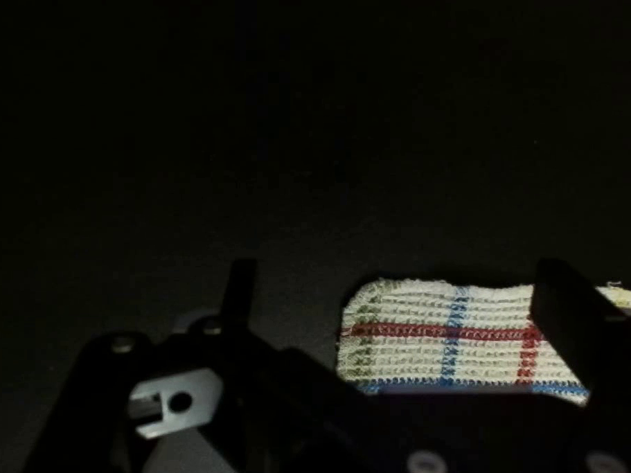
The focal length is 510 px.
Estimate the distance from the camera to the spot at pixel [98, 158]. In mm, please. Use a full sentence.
The camera sees the spot at pixel [98, 158] at a depth of 216 mm.
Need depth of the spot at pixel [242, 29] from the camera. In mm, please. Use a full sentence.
From the viewpoint of this photo, the spot at pixel [242, 29] is 217 mm away.
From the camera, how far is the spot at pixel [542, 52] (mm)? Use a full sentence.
As far as I can tell, the spot at pixel [542, 52] is 239 mm from the camera.
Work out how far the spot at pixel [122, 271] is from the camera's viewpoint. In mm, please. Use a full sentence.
From where the picture was taken, the spot at pixel [122, 271] is about 226 mm away.
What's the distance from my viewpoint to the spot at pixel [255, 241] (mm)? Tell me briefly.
The depth of the spot at pixel [255, 241] is 233 mm.
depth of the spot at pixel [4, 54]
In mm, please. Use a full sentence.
Relative to the camera, the spot at pixel [4, 54] sits at a depth of 205 mm.
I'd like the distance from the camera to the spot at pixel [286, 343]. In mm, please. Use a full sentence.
The camera sees the spot at pixel [286, 343] at a depth of 244 mm.
